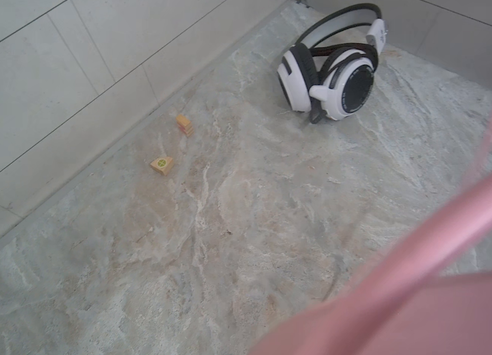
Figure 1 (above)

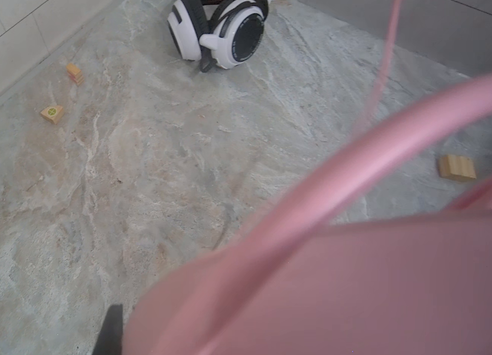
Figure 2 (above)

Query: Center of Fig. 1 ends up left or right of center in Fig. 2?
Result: left
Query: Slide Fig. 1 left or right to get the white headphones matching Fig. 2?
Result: left
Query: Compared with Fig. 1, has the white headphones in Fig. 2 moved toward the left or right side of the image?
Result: left
